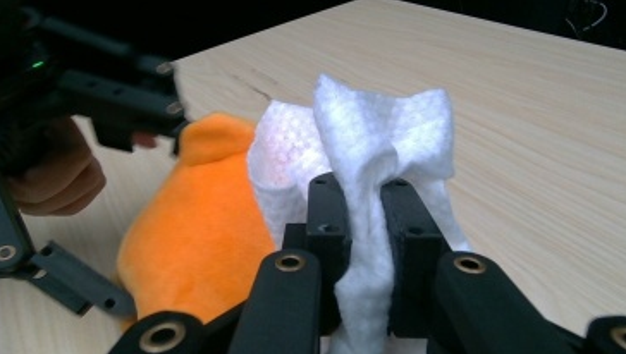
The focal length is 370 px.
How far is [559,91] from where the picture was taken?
0.352 meters

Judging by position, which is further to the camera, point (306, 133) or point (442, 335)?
point (306, 133)

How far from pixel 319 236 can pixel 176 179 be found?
102 millimetres

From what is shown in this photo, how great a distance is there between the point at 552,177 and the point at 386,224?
237 millimetres

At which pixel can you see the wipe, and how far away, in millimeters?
(368, 152), 95 millimeters

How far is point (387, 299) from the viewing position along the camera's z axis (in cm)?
7.8

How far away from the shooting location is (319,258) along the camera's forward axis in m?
0.076

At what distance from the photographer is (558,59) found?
0.406 meters

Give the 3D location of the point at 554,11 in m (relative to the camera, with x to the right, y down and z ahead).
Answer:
(0.970, -0.667, 1.471)

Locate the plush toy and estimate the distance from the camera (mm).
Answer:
(200,227), 143 mm

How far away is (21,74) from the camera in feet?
0.483

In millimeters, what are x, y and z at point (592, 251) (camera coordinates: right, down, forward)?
(165, 44, 216)

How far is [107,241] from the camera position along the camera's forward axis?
26.6 centimetres

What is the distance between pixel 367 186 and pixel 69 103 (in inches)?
5.24

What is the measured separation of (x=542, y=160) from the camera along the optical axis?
0.282 meters

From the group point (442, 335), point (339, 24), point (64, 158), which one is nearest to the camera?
point (442, 335)

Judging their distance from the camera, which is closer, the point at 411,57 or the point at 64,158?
the point at 64,158

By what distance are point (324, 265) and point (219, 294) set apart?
0.184 ft

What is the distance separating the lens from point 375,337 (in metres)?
0.077
